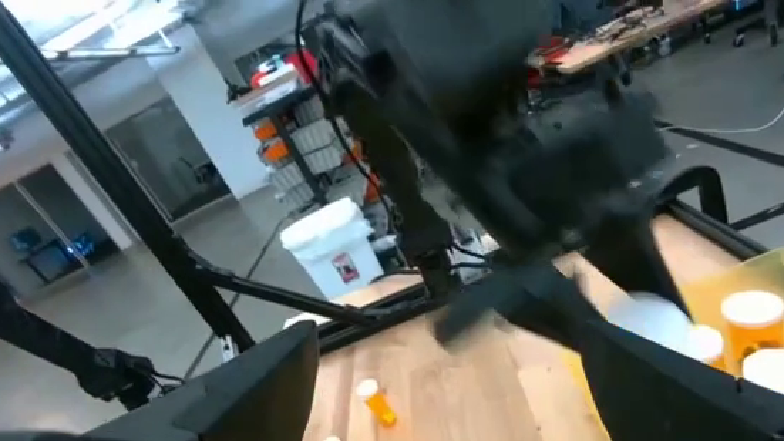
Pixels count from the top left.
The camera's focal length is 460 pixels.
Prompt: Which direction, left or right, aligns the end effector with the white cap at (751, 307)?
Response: right

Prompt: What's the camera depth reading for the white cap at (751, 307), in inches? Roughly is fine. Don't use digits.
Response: sixteen inches

